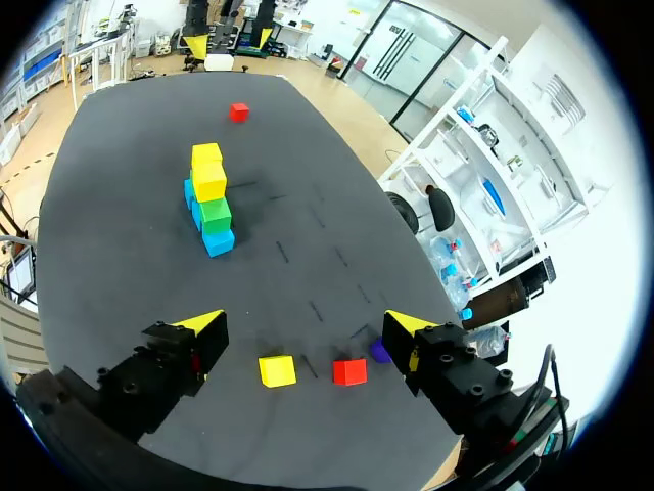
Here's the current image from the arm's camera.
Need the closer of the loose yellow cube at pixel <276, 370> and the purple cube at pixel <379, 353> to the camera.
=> the loose yellow cube
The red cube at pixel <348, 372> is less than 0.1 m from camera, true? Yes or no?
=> no
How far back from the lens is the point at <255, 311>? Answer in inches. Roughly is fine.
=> 9 in
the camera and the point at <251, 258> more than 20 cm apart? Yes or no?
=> yes
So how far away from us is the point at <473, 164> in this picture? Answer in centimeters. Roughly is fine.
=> 124 cm
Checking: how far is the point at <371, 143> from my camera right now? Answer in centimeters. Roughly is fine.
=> 218 cm
